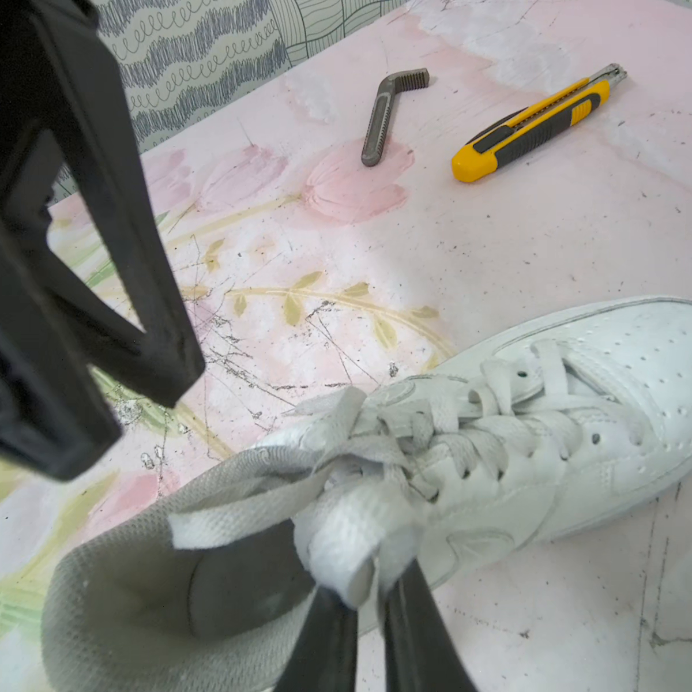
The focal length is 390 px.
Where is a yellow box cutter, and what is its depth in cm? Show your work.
Location: (527, 128)
Edge pixels: (453, 170), (625, 72)
Apparent span = √((625 - 453)² + (170 - 72)²) = 198 px
Physical span ≈ 15.9 cm
Depth = focal length · physical span / apparent span = 390 · 15.9 / 198 = 31.3 cm
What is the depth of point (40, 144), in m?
0.09
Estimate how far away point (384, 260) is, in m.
0.30
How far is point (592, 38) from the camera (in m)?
0.36
